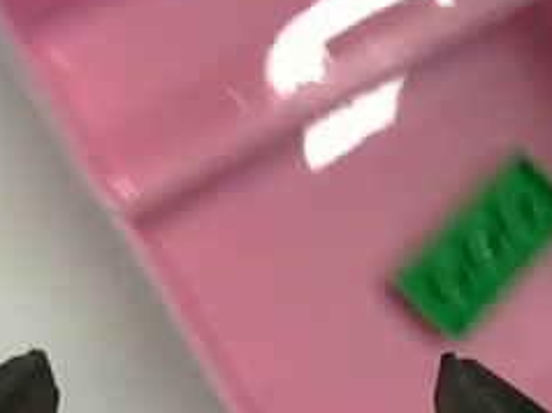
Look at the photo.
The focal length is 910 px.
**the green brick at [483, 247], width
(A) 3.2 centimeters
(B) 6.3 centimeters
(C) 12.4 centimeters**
A

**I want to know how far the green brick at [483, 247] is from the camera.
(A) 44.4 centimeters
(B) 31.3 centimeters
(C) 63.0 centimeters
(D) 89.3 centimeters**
B

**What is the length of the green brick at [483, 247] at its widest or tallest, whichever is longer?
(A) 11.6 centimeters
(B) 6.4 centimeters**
B

